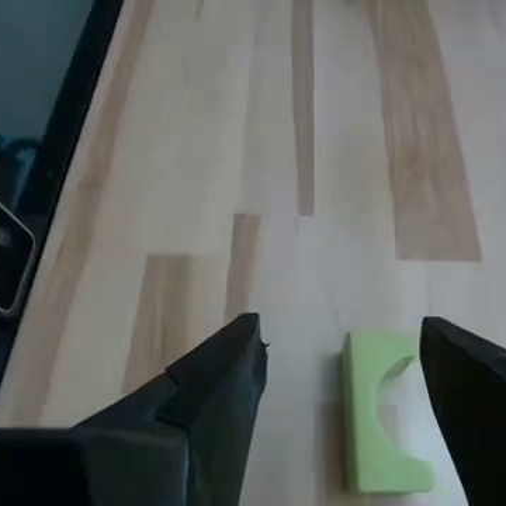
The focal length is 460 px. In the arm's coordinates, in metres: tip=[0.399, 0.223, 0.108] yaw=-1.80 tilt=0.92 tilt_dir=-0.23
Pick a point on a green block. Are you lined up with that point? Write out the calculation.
Green block: pixel (385, 471)
Where the gripper would land if lowered straight down: (327, 424)
Offset right in the image ≈ 0.019 m
Offset up in the image ≈ -0.021 m
Image right, in the arm's axes = (cos(yaw), sin(yaw)) = (cos(-1.80), sin(-1.80)) = (-0.227, -0.974)
Image up, in the arm's axes = (-sin(yaw), cos(yaw)) = (0.974, -0.227)
Move = offset right * image right + offset up * image up = 0.019 * (-0.227, -0.974) + (-0.021) * (0.974, -0.227) = (-0.025, -0.014) m
New position = tip + move = (0.399, 0.223) + (-0.025, -0.014) = (0.374, 0.209) m
Distance to move = sqrt((-0.025)^2 + (-0.014)^2) = 0.029 m
Lined up (within 0.02 m)? 0.029 >= 0.02, so no
